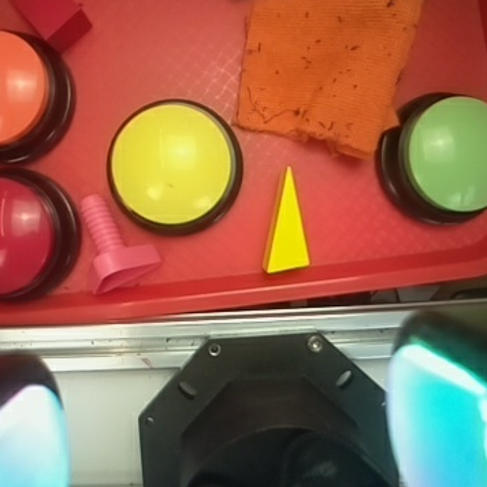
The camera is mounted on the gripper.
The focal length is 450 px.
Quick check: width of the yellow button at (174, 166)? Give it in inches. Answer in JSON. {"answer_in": 3.2}
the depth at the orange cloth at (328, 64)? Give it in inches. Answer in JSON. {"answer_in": 10.8}
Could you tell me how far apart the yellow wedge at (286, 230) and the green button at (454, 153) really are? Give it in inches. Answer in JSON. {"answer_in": 4.4}
